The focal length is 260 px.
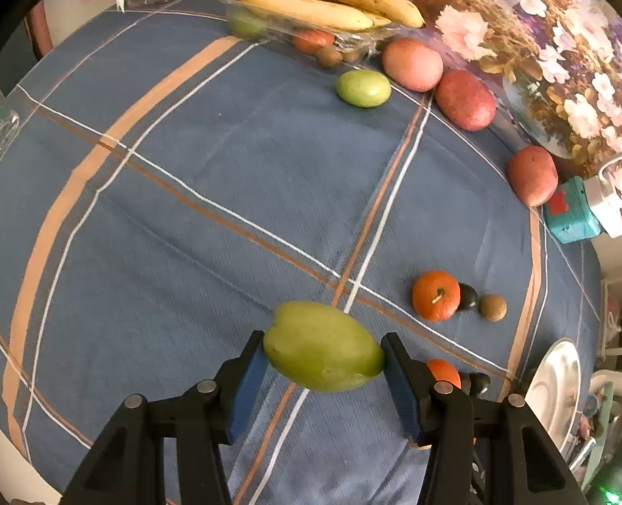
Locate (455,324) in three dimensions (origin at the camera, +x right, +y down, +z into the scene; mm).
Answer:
(118, 58, 183)

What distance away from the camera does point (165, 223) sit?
0.15m

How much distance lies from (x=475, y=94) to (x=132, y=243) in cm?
34.7

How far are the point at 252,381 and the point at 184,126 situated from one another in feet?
0.61

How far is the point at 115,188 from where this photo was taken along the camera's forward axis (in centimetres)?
14.6

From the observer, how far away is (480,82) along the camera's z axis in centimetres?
20.9

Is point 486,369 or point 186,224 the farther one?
point 486,369

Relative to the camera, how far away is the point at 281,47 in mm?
216

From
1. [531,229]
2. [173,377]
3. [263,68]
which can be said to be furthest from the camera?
[531,229]

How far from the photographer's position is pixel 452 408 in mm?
58

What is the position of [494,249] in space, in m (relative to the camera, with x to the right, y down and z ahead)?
(0.179, -0.005, 0.209)

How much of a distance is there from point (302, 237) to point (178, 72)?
0.21 metres

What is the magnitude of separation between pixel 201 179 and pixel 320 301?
11.6 centimetres

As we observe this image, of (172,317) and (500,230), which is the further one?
(500,230)

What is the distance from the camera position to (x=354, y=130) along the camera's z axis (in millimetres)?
203

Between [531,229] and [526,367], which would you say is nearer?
[526,367]

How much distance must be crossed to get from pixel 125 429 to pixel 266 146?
0.19 meters

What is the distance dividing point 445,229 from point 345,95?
0.15 meters

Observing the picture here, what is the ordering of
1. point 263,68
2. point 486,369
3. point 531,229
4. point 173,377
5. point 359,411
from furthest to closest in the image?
point 531,229 > point 263,68 > point 486,369 > point 359,411 > point 173,377

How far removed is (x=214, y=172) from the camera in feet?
0.55

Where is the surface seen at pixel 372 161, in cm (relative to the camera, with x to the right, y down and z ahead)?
(4.9, -7.4, 19.9)

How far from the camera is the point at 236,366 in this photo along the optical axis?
84mm

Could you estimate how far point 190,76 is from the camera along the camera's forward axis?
183mm
